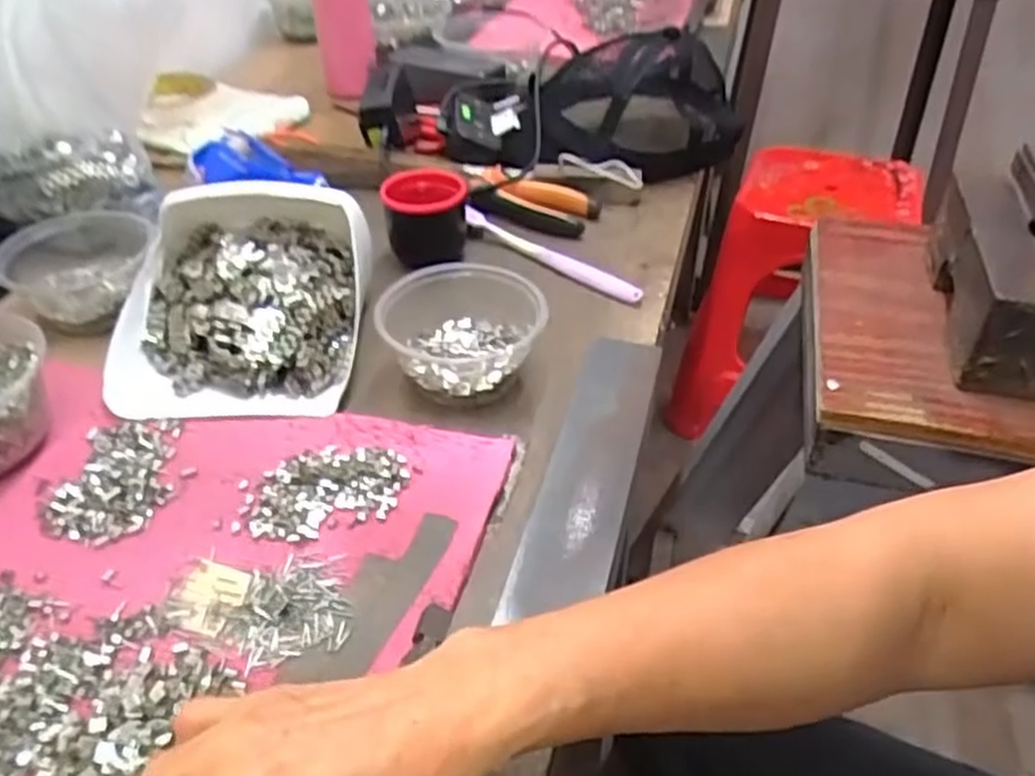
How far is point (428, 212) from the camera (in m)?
0.610
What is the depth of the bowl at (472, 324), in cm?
52.5
